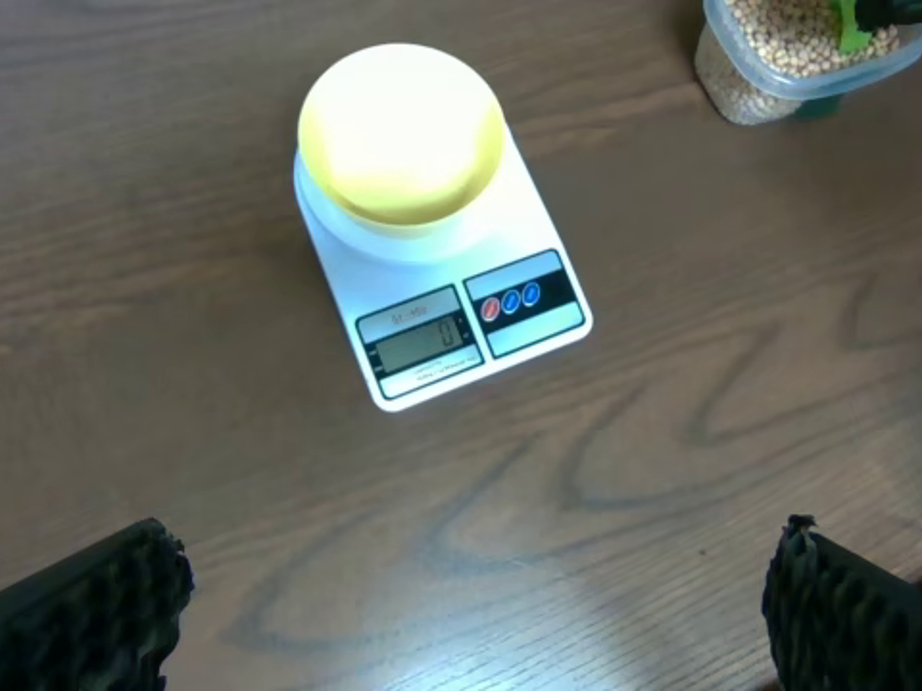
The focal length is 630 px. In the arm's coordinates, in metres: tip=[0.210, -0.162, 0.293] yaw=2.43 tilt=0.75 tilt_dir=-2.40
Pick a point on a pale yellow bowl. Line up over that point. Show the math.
Pale yellow bowl: at (404, 116)
Where the gripper would land: (427, 541)
Gap right in the image ≈ -0.026 m
Gap up in the image ≈ 0.258 m
Image right, in the arm's axes = (cos(yaw), sin(yaw)) = (cos(2.43), sin(2.43)) = (-0.757, 0.653)
Image up, in the arm's axes = (-sin(yaw), cos(yaw)) = (-0.653, -0.757)
Move = gap right × image right + gap up × image up = -0.026 × (-0.757, 0.653) + 0.258 × (-0.653, -0.757) = (-0.149, -0.212) m
Goal = tip + move = (0.210, -0.162) + (-0.149, -0.212) = (0.061, -0.374) m
Length of the move = √((-0.149)² + (-0.212)²) = 0.259 m
Lined up to begin with (within 0.02 m)? 0.259 ≥ 0.02, so no
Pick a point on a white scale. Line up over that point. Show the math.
White scale: at (460, 300)
Where the gripper would land: (427, 541)
Gap right in the image ≈ 0.016 m
Gap up in the image ≈ 0.148 m
Image right, in the arm's axes = (cos(yaw), sin(yaw)) = (cos(2.43), sin(2.43)) = (-0.757, 0.653)
Image up, in the arm's axes = (-sin(yaw), cos(yaw)) = (-0.653, -0.757)
Move = gap right × image right + gap up × image up = 0.016 × (-0.757, 0.653) + 0.148 × (-0.653, -0.757) = (-0.109, -0.102) m
Goal = tip + move = (0.210, -0.162) + (-0.109, -0.102) = (0.101, -0.264) m
Length of the move = √((-0.109)² + (-0.102)²) = 0.149 m
Lined up to begin with (within 0.02 m)? 0.149 ≥ 0.02, so no
